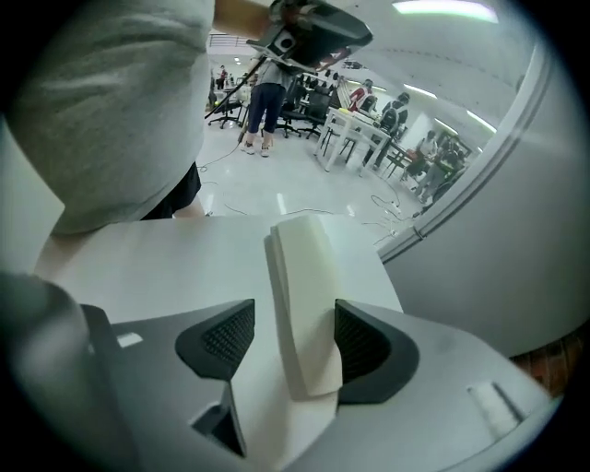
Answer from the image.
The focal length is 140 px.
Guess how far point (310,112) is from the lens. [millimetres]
Point (310,112) sits about 2371 millimetres away.
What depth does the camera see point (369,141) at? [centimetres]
About 172.5 centimetres.
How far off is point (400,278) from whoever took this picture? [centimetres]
Depth: 43.4 centimetres.
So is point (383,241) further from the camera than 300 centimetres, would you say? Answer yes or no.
no
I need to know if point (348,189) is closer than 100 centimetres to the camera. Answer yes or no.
no
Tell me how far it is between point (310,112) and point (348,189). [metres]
roughly 2.093 metres
